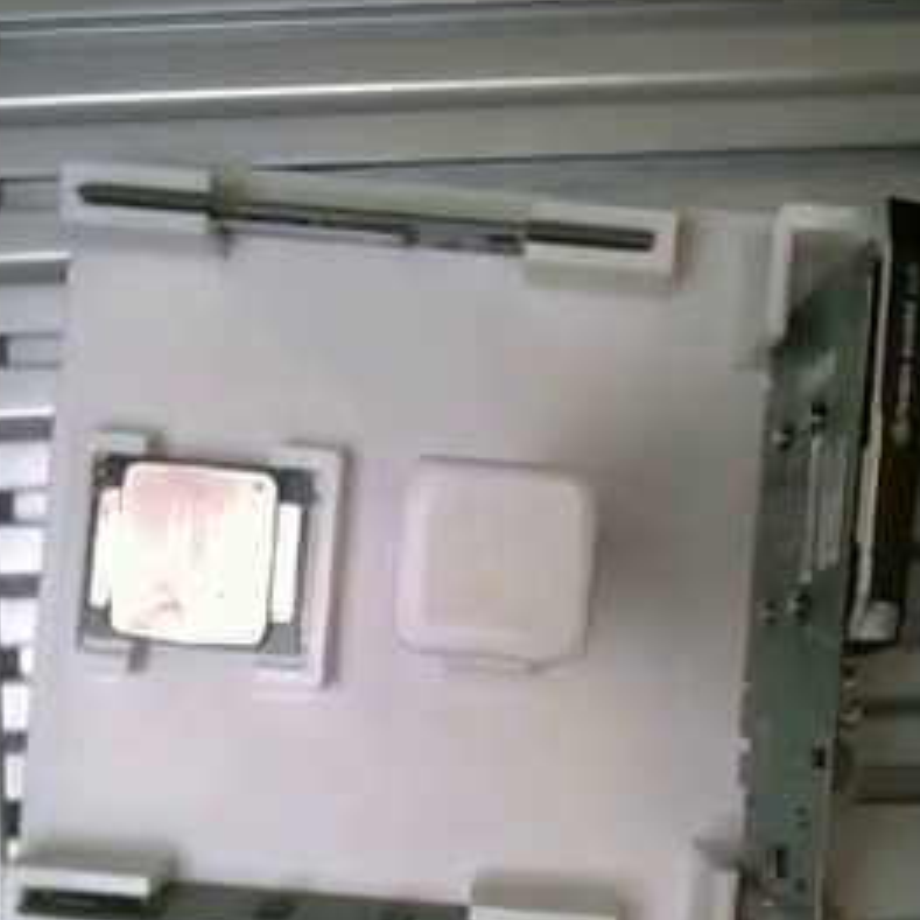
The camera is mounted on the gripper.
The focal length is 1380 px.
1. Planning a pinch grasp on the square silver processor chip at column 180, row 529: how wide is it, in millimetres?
about 44 millimetres
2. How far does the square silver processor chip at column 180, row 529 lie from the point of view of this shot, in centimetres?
about 33.1 centimetres
